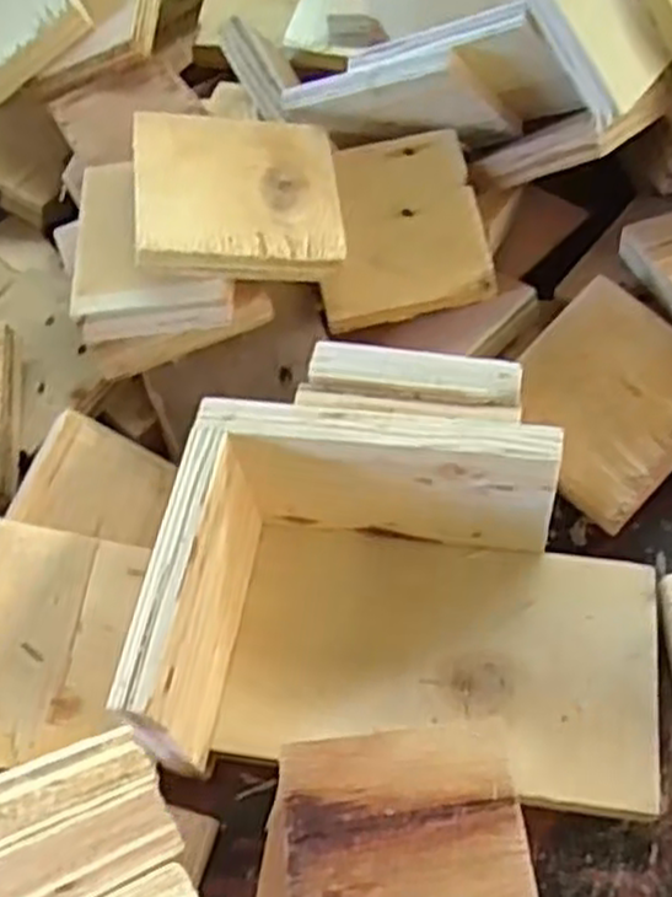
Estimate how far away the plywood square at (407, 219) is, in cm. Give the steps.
Endpoints: (379, 142), (415, 317)
Real size ≈ 8.8 cm
Apparent size = sqrt((415 - 379)^2 + (317 - 142)^2) = 179 px
Focal length ≈ 900 px
Distance = focal length * real size / apparent size = 900 * 8.8 / 179 = 44.2 cm
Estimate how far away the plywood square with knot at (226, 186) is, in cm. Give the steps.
Endpoints: (134, 199), (340, 200)
Real size ≈ 9.3 cm
Apparent size = sqrt((340 - 134)^2 + (200 - 199)^2) = 206 px
Distance = focal length * real size / apparent size = 900 * 9.3 / 206 = 40.6 cm
